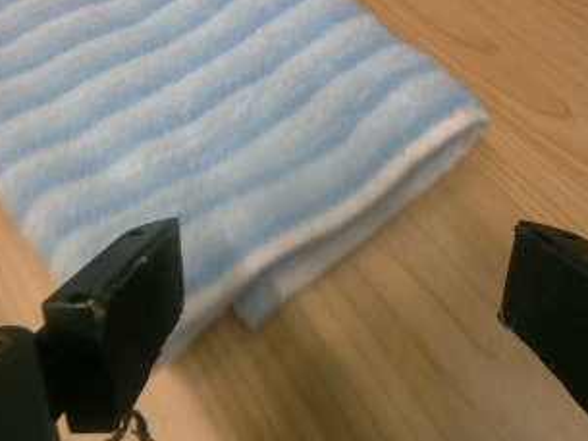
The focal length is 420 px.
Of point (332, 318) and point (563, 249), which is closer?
point (563, 249)

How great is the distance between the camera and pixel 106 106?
154 millimetres

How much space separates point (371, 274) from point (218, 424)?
0.07 m

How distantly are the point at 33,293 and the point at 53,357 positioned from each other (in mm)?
90

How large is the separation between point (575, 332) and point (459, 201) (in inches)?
3.28

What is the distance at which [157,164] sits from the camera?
5.63 inches

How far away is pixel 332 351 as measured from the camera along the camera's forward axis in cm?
13.1

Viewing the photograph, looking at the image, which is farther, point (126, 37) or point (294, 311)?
point (126, 37)

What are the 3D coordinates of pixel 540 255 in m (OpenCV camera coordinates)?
(0.049, 0.007, 0.082)

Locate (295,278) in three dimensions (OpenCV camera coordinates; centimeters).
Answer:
(0.1, 1.9, 13.8)

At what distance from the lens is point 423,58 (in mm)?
153

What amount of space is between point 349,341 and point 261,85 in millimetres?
96

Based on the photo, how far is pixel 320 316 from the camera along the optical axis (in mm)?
136

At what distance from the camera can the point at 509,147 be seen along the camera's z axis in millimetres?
161

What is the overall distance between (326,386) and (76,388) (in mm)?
79

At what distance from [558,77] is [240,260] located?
155 mm

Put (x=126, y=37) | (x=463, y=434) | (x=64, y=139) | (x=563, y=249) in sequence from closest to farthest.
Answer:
(x=563, y=249)
(x=463, y=434)
(x=64, y=139)
(x=126, y=37)

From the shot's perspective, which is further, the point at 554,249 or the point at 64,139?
the point at 64,139

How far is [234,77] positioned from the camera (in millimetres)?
157

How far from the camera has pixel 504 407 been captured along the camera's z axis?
0.12m

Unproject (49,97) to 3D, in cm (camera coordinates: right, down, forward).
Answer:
(-9.1, -4.6, 15.7)

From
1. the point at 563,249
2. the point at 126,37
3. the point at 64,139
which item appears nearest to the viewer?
the point at 563,249

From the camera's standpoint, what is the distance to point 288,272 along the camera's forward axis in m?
0.14
